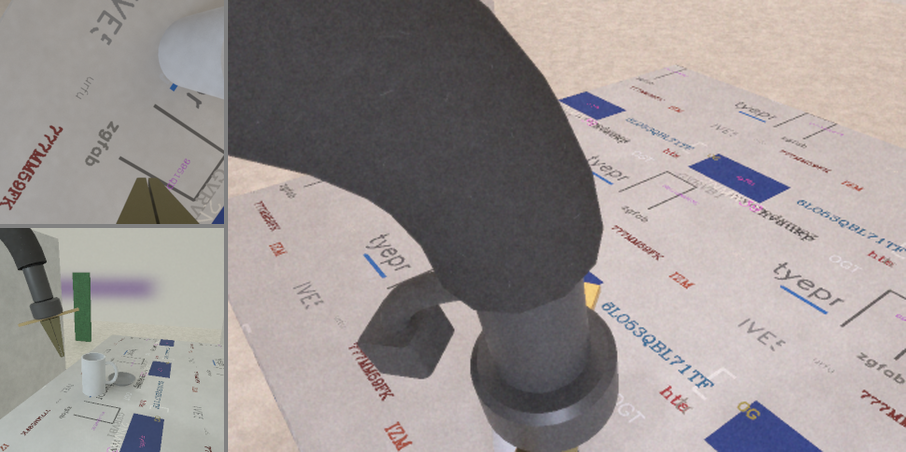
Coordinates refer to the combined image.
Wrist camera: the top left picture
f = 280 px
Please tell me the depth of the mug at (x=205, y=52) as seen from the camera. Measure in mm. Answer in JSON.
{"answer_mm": 175}
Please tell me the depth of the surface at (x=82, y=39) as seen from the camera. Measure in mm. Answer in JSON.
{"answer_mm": 245}
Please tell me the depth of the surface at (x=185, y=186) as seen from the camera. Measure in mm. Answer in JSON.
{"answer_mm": 295}
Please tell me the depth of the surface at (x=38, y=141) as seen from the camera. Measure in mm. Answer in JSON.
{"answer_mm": 257}
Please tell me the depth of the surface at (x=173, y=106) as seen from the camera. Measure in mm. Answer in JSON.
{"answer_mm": 274}
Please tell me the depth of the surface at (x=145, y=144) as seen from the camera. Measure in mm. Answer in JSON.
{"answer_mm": 277}
